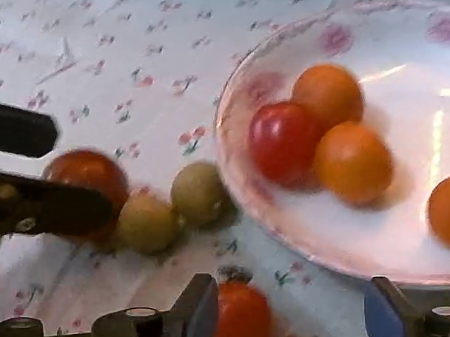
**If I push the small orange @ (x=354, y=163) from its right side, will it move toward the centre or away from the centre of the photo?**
toward the centre

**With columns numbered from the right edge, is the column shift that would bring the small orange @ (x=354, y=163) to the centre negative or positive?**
positive

